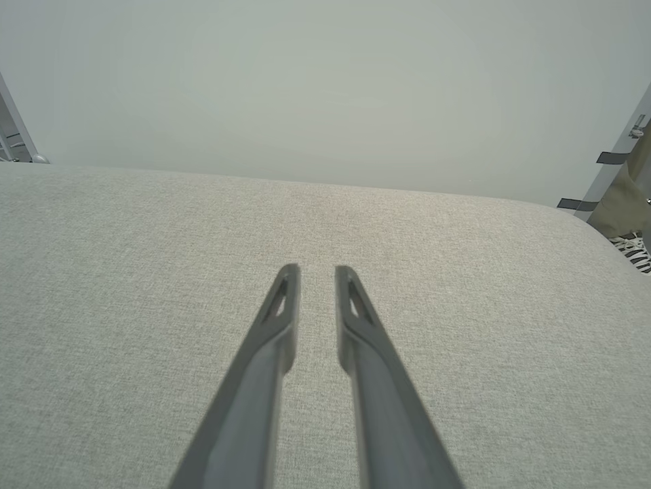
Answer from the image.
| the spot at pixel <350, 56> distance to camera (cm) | 52.4 |
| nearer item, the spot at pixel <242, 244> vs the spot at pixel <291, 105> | spot at pixel <242, 244> |
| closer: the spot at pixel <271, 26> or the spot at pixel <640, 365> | spot at pixel <640, 365> |
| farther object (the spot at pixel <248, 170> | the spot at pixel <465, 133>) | spot at pixel <248, 170> |
